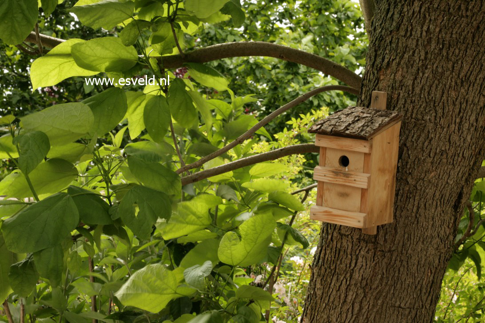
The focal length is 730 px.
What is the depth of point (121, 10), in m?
1.65
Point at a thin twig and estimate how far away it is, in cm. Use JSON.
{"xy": [264, 123], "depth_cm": 194.0}
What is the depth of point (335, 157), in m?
1.93
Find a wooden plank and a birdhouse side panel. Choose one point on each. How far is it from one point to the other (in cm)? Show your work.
Wooden plank: pixel (381, 105), depth ≈ 191.6 cm
Birdhouse side panel: pixel (383, 176), depth ≈ 188.7 cm
Gap in the image plane ≈ 18.8 cm
Depth gap = 191.6 - 188.7 = 2.9 cm
Total distance = √(gap in the image plane² + depth gap²) = √(18.8² + 2.9²) = 19.0 cm
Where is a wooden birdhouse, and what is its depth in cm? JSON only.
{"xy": [357, 166], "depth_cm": 188.7}
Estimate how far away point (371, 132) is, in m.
1.80
